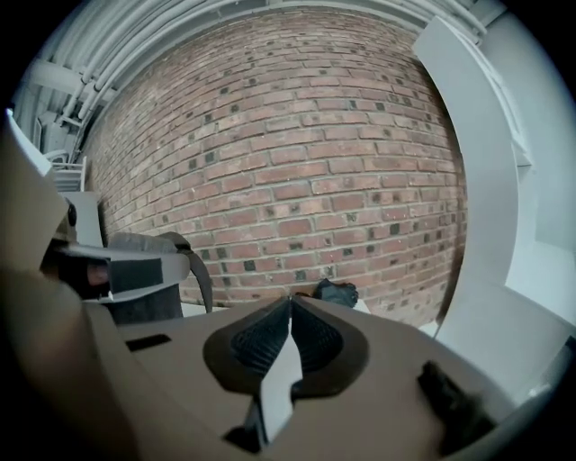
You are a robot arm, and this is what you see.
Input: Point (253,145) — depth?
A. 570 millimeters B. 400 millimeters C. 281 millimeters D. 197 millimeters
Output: B. 400 millimeters
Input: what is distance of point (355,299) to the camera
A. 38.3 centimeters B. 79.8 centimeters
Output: A. 38.3 centimeters
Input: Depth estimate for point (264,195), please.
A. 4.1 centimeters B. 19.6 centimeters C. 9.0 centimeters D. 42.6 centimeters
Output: D. 42.6 centimeters
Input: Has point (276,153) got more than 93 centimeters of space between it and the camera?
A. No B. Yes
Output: A. No
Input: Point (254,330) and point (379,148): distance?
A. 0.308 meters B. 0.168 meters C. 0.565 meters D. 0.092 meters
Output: C. 0.565 meters
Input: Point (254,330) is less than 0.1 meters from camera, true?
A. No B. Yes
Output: B. Yes
